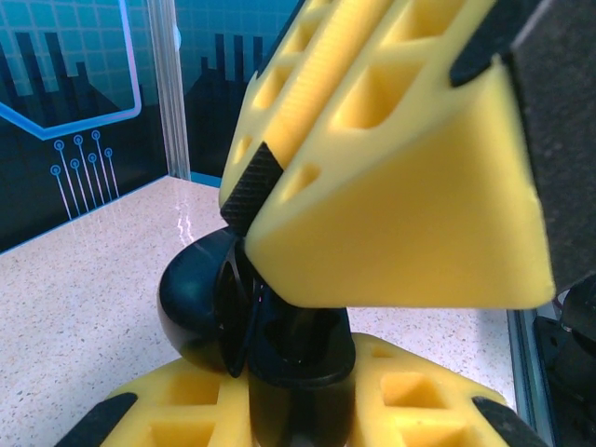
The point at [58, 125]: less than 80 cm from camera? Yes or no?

Yes

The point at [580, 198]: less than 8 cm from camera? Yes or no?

Yes

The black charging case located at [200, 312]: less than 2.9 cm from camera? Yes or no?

No

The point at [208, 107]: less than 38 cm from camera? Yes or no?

No

